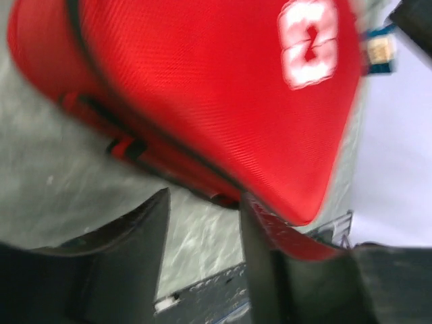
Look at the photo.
Q1. The kit at x=202, y=87 is how far from the camera, in centimeters? Just the number.
A1. 12.0

Q2. In terms of distance from the camera, by what margin does the spot at pixel x=205, y=301 exceed the spot at pixel x=257, y=214, in centimeters? Just the number.
A2. 19.9

Q3. distance camera the spot at pixel x=279, y=62
Use centimeters. Just the number.
A3. 16.1

Q4. distance camera the spot at pixel x=260, y=170
Use centimeters. Just the number.
A4. 16.1

